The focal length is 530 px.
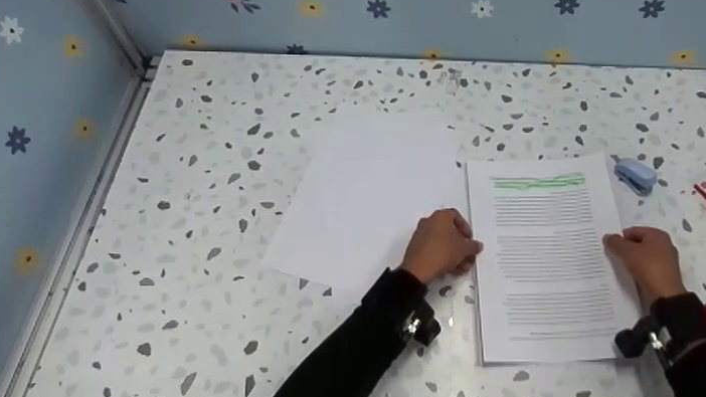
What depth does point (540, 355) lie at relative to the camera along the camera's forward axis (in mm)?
650

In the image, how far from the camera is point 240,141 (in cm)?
86.1

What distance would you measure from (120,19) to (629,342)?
0.90 meters

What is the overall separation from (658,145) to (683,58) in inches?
7.08

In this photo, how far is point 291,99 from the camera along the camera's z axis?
889 millimetres

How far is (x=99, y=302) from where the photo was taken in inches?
30.12

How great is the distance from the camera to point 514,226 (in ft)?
2.40

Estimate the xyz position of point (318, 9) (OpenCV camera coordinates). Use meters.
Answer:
(-0.054, -0.304, 0.851)

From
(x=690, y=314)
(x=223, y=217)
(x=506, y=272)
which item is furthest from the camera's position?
(x=223, y=217)

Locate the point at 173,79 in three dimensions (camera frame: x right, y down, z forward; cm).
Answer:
(-29.7, -20.3, 94.1)

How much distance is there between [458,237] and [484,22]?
0.37 m

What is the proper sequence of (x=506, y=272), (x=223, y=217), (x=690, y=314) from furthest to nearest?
(x=223, y=217)
(x=506, y=272)
(x=690, y=314)

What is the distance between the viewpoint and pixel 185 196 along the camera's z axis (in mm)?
826

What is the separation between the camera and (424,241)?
2.153 feet

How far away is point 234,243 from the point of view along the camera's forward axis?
2.566 feet

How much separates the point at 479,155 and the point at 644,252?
0.920 ft

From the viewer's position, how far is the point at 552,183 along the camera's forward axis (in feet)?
2.48

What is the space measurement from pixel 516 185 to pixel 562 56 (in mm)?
267

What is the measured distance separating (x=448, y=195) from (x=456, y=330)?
19.7cm

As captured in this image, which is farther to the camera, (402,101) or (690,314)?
(402,101)

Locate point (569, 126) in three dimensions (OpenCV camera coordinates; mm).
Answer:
(347, -115, 807)

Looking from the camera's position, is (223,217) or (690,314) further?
(223,217)
